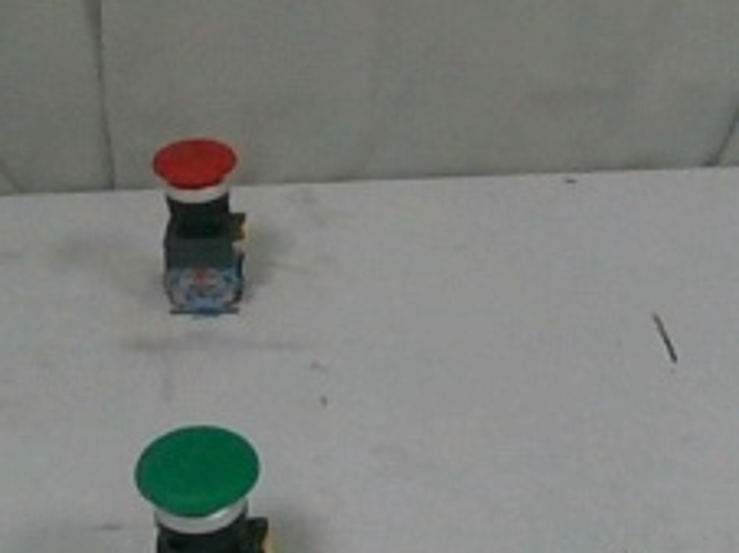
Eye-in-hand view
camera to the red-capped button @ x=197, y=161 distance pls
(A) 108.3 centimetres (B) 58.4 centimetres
(B) 58.4 centimetres
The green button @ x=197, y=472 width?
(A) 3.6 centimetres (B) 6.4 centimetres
(A) 3.6 centimetres
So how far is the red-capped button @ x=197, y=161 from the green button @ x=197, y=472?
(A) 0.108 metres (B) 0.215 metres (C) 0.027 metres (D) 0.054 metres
(B) 0.215 metres
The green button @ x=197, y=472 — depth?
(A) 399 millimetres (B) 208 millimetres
(A) 399 millimetres
